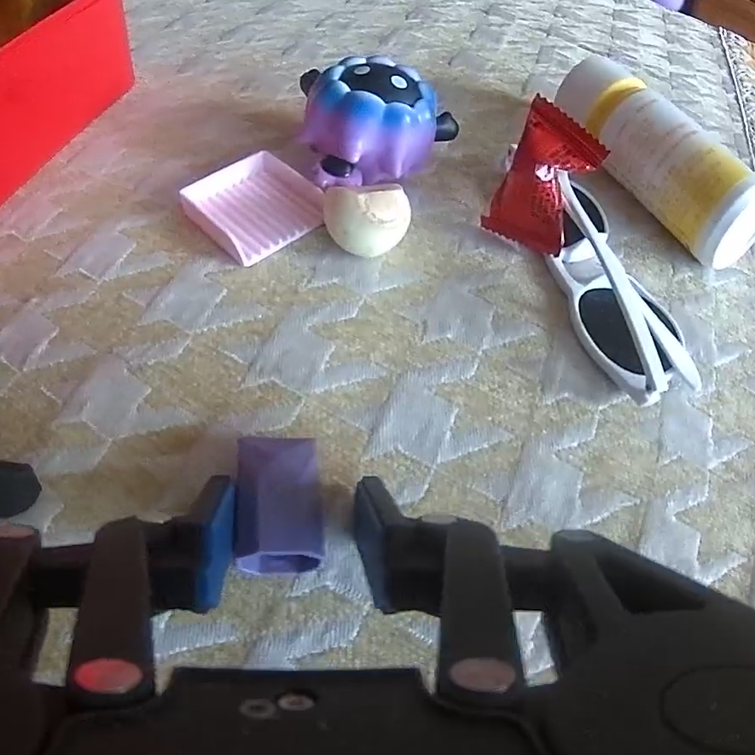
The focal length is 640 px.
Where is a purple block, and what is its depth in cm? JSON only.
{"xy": [280, 523], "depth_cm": 13.6}
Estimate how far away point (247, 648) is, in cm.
14.3
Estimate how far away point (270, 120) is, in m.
0.28
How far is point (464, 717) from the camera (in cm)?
5.0
